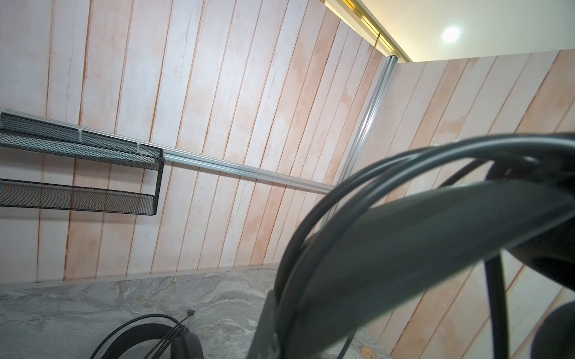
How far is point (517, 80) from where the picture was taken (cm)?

56.4 cm

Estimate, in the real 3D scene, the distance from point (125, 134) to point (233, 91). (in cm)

31.5 cm

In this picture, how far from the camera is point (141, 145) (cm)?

50.1 cm

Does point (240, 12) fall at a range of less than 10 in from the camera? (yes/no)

no

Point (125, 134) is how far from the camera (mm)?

526 mm

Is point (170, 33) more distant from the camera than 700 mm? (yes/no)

no

